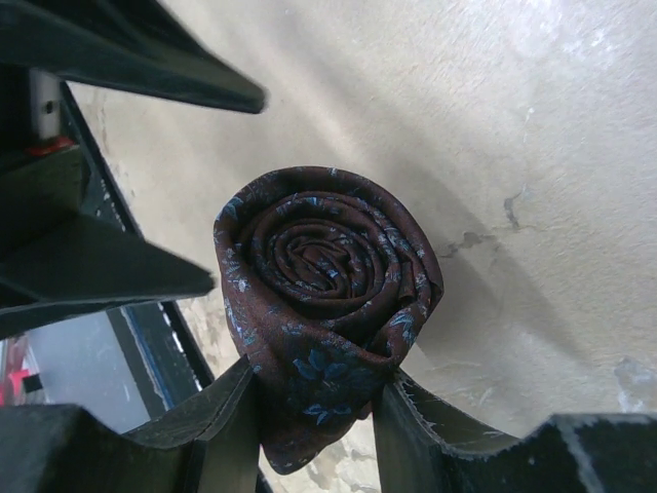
The surface at (620,218) is how far from the surface at (393,237), in inches? Reply in plain English. Answer: Measured point to point, the surface at (393,237) and the surface at (620,218) are 2.9 inches apart.
the depth at the surface at (186,392), in inches? Reply in plain English. Answer: The depth at the surface at (186,392) is 14.7 inches.
Please compute the straight-line distance between the surface at (619,365) and the surface at (4,209). Report lengths in inches. Reply in plain English. Answer: From the surface at (619,365) to the surface at (4,209) it is 9.3 inches.
Work out how far the surface at (61,310) is from the camera's viewpoint. Report lengths in inches. Reply in plain English. Answer: The depth of the surface at (61,310) is 7.2 inches.
Say which is nearer to the lens: the surface at (330,378) or the surface at (393,237). Reply in plain English. Answer: Looking at the surface at (330,378) and the surface at (393,237), the camera sits closer to the surface at (330,378).
The surface at (620,218) or the surface at (4,209), which one's closer? Reply in plain English. Answer: Weighing the surface at (4,209) against the surface at (620,218) for camera distance, the nearer is the surface at (620,218).
Camera distance of the surface at (619,365), in inches? Reply in plain English. Answer: Along the camera's viewing axis, the surface at (619,365) is 5.8 inches out.
